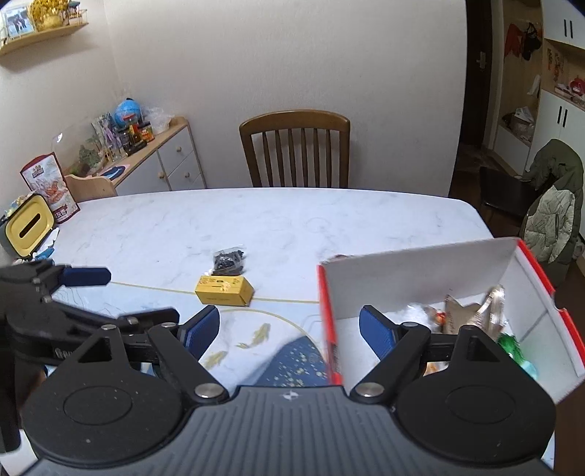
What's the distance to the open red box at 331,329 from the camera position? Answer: 22.3 centimetres.
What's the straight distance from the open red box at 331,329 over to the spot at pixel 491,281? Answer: Straight line: 27.6 centimetres.
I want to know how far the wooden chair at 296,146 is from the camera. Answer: It's 111.9 centimetres away.
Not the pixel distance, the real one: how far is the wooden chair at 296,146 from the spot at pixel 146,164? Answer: Just about 61.7 centimetres.
